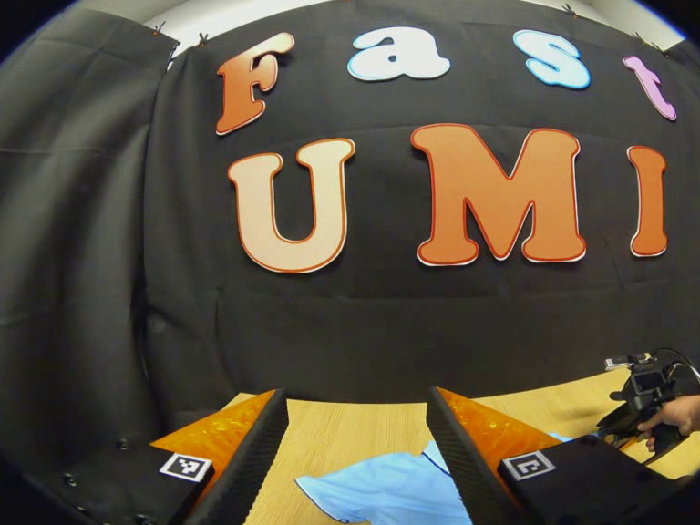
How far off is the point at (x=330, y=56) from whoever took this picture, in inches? 23.4 inches
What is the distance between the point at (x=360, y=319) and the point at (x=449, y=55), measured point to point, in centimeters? 75.5 centimeters
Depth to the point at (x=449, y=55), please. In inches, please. 19.7 inches
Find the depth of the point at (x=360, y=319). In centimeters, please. 62.7 centimeters
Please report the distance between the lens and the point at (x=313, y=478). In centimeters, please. 36.5 centimeters
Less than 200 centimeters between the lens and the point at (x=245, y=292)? yes
